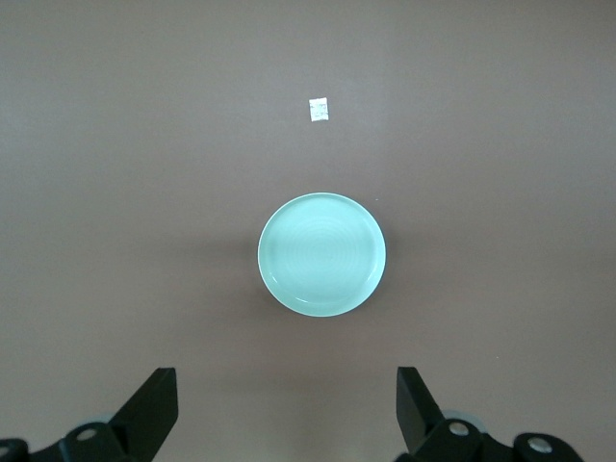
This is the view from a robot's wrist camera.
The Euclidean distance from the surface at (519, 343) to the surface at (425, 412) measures 56.2 cm.
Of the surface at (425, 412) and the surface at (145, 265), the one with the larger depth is the surface at (145, 265).
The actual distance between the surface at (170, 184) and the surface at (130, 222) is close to 8.5 cm.
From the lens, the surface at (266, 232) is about 53.7 cm away.
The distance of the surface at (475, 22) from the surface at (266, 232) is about 40.2 cm.
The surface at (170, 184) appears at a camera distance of 53.5 cm.
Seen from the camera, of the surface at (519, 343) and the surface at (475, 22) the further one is the surface at (519, 343).
